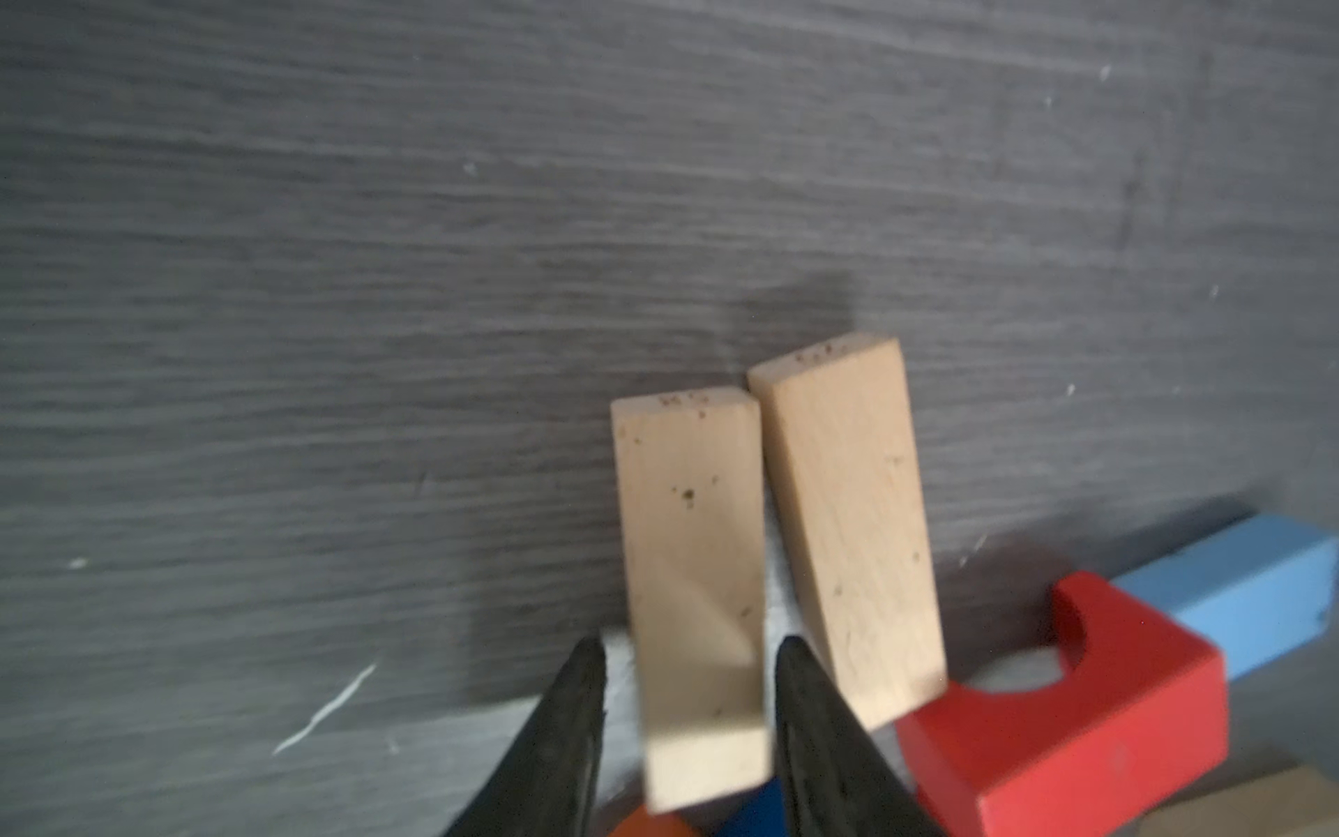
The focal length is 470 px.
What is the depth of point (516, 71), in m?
0.07
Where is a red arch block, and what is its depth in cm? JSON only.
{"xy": [1057, 759], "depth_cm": 9.0}
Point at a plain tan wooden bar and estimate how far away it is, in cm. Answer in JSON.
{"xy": [685, 437], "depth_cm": 7.8}
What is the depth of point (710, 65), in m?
0.08
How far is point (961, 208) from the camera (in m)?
0.10
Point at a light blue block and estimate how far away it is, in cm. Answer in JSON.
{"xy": [1224, 588], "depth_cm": 11.4}
